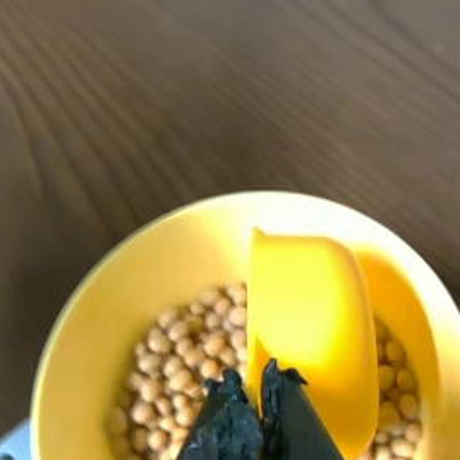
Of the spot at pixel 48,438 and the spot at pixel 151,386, the spot at pixel 48,438 is higher.
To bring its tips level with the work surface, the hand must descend 13.0 cm.
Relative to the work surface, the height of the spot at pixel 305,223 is 8.1 cm.
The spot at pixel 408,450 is 5.5 cm above the work surface.
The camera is 22.7 cm above the work surface.
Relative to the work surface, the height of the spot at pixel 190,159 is 0.0 cm.
